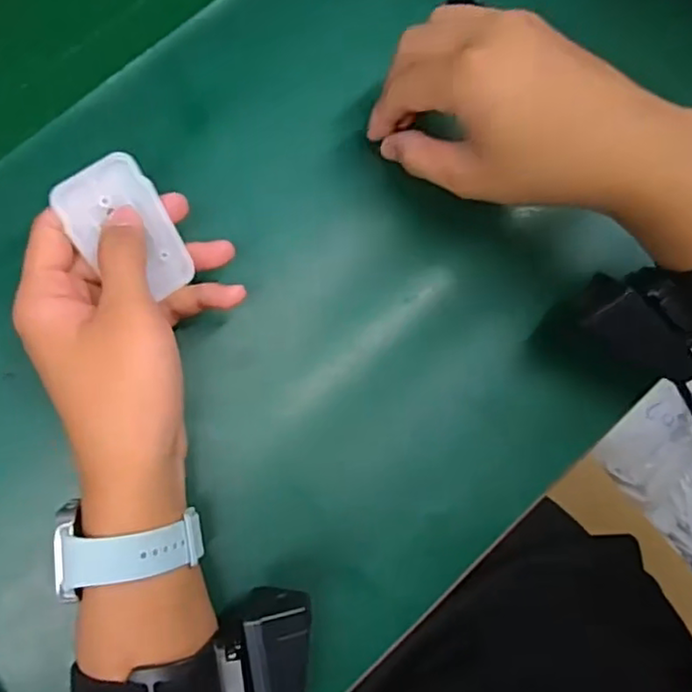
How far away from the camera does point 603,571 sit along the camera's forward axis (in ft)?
1.598

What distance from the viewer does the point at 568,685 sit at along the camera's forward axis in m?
0.372

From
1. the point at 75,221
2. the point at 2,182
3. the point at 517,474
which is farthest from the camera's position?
the point at 517,474

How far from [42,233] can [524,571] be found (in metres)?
0.389

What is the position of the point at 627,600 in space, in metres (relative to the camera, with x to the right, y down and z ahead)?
(0.203, 0.185, 0.471)

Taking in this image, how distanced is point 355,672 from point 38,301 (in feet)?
0.838

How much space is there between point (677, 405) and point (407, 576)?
0.579 m

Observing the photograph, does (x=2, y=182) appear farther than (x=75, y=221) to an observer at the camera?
Yes

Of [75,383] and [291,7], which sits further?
[291,7]

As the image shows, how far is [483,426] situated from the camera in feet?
1.275

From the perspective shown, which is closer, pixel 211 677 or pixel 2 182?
pixel 211 677

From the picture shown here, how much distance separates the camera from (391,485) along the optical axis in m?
0.377

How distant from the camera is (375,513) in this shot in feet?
1.222

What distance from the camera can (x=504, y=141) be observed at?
313 millimetres

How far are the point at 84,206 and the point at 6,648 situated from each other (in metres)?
0.232

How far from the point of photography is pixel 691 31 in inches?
18.18

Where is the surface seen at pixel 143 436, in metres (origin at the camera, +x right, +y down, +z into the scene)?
(-0.089, 0.040, 0.272)

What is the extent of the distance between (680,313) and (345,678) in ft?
0.851

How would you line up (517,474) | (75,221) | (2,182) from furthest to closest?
(517,474) → (2,182) → (75,221)

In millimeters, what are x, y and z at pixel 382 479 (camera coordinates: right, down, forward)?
(21, 80, 377)

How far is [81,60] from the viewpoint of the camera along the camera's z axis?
0.384 meters

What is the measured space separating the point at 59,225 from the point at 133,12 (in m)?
0.177

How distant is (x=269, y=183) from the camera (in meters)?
0.380
